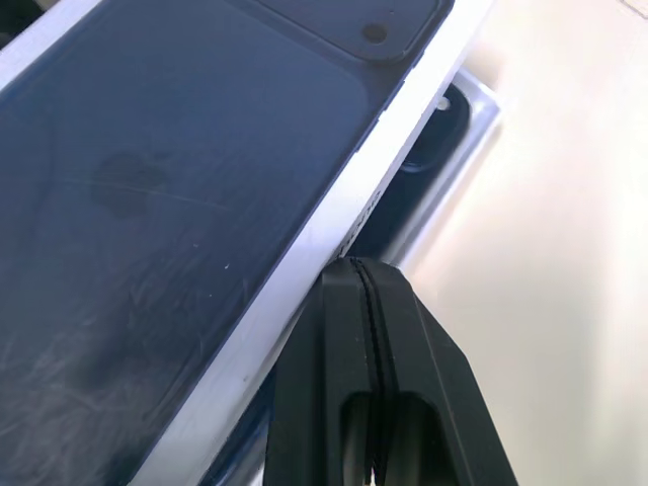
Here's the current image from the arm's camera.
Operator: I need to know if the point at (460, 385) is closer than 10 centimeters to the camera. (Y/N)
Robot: Y
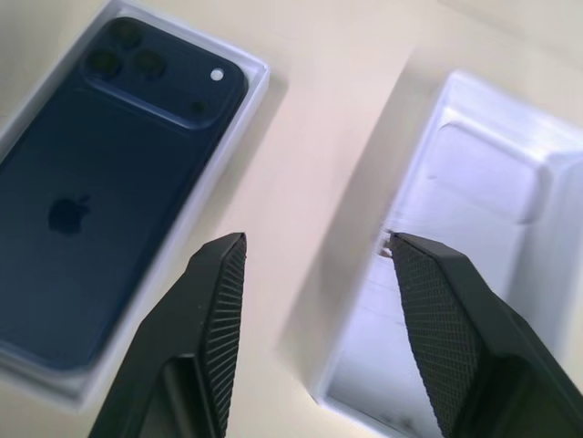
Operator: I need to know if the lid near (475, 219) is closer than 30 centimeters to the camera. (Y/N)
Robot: Y
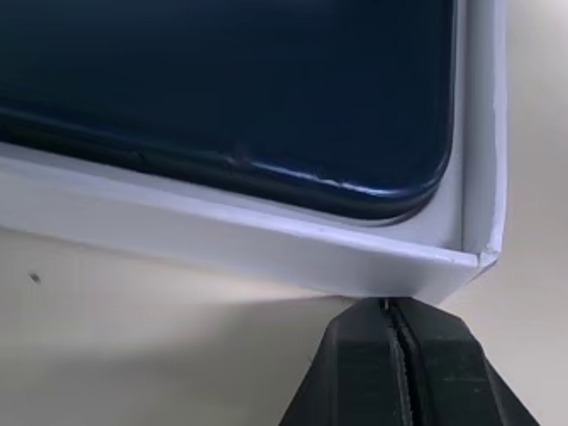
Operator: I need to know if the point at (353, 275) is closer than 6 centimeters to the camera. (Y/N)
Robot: N
